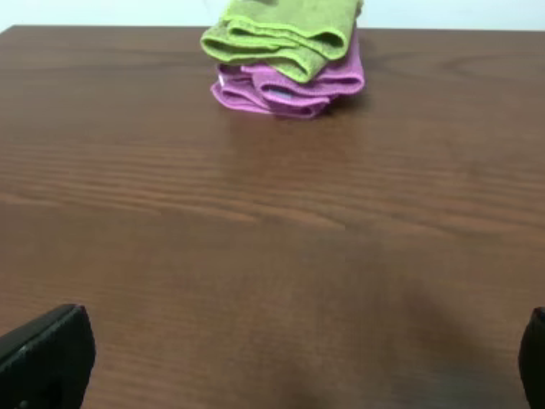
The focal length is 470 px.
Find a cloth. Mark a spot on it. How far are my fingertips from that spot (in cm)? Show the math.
Where the fingertips would meet: at (298, 330), depth ~ 9.5 cm
Cloth: at (288, 28), depth ~ 39.9 cm
Ahead = object depth - fingertip depth = 39.9 - 9.5 = 30.4 cm
Right of the fingertips ~ -1.2 cm
Down from the fingertips ~ -15.1 cm
Total distance = sqrt(ahead**2 + right**2 + down**2) = sqrt(30.4**2 + (-1.2)**2 + (-15.1)**2) = 34.0 cm
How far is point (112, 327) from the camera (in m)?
0.276
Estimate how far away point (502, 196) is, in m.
0.344
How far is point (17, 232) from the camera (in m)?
0.344
